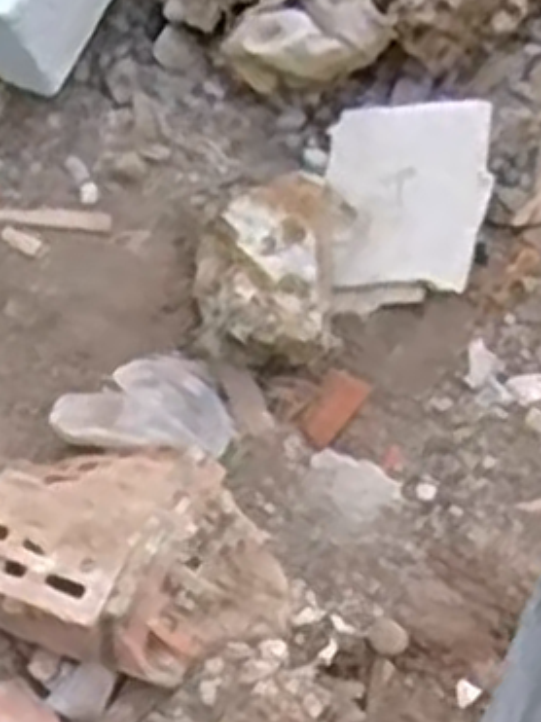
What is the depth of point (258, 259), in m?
0.906
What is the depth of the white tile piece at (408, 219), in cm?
95.9
